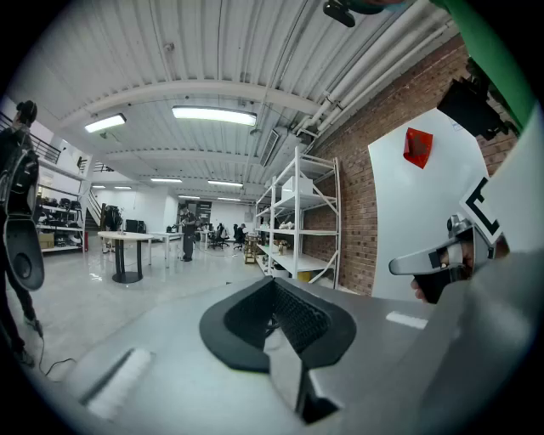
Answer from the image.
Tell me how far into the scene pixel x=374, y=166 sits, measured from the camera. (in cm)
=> Around 55.5 cm.
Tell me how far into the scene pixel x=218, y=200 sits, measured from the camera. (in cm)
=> Around 552.4 cm.
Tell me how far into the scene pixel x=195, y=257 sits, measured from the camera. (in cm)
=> Around 351.1 cm.
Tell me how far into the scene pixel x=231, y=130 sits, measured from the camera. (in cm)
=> Around 224.1 cm.
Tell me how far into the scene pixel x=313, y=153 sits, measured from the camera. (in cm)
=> Around 220.1 cm.
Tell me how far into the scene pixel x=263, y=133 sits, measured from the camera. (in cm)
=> Around 234.4 cm.
